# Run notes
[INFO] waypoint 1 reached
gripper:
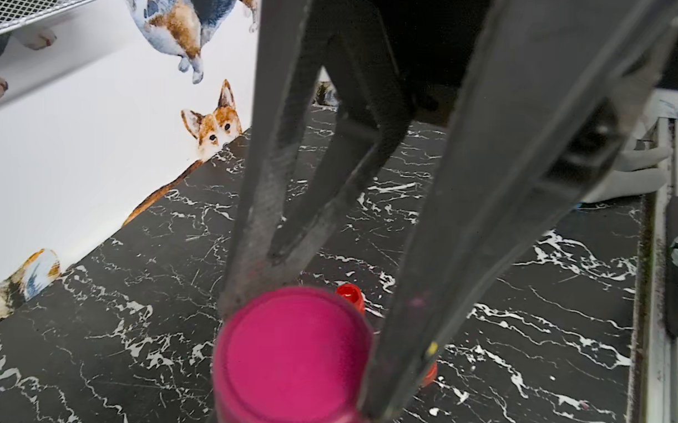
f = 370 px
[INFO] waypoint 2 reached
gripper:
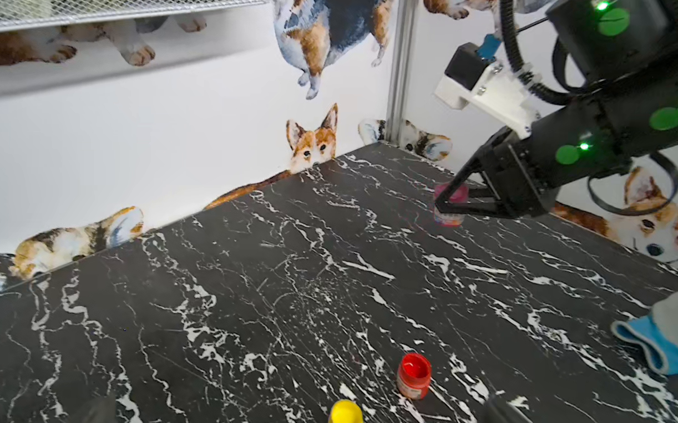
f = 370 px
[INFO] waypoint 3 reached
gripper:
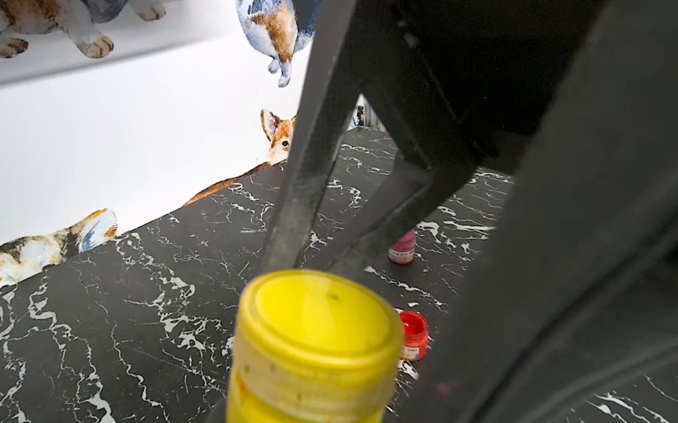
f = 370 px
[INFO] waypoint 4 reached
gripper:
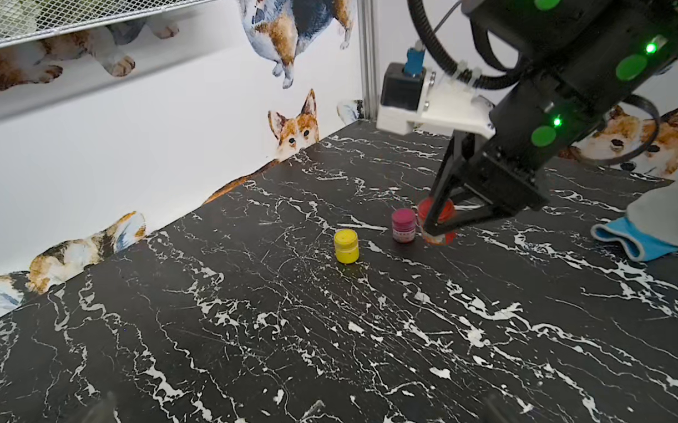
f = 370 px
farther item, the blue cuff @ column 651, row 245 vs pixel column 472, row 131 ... the blue cuff @ column 651, row 245
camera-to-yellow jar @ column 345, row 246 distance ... 51.0 centimetres
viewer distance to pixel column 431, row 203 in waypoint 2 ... 71.7 centimetres
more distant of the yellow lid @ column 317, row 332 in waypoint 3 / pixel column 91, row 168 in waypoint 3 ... pixel column 91, row 168 in waypoint 3
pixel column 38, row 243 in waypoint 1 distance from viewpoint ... 54.7 centimetres
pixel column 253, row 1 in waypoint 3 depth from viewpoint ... 66.3 centimetres
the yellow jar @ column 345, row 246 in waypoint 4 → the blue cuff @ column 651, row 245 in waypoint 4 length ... 36.5 centimetres
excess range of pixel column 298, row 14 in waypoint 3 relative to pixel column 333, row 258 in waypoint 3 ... 63.1 centimetres
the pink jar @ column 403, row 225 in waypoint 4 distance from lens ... 53.8 centimetres
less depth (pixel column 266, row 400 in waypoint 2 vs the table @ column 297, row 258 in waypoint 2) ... pixel column 266, row 400 in waypoint 2
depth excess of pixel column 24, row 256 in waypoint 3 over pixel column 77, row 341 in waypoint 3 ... 11.8 centimetres
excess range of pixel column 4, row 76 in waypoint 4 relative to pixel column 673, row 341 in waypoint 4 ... 6.3 centimetres
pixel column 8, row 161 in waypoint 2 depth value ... 46.7 centimetres
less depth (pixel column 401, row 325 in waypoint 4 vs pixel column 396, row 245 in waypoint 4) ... pixel column 401, row 325 in waypoint 4
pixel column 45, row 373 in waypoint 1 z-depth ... 41.6 centimetres
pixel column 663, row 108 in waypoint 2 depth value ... 27.1 centimetres
